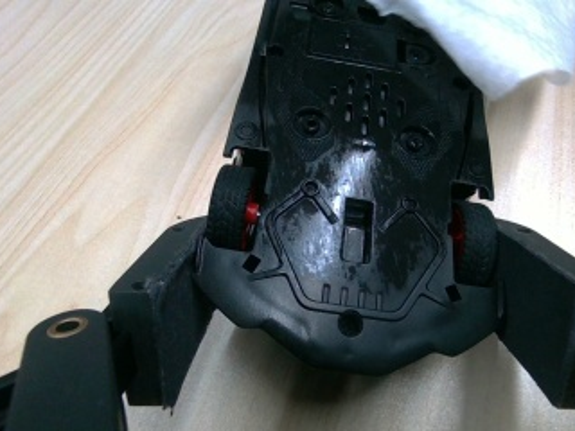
Query: What's the distance from my viewpoint to the black toy car at column 362, row 180, in m? Round it. Return JSON.
Result: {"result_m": 0.08}
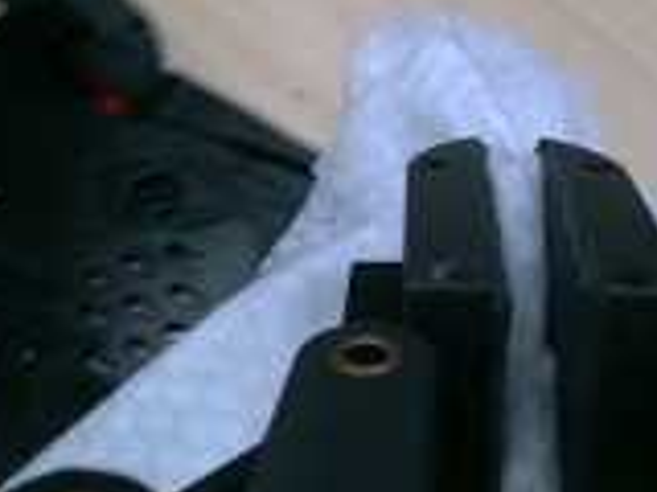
Query: What's the distance from my viewpoint to the car at column 18, row 252, in m? Round it. Return JSON.
Result: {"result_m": 0.13}
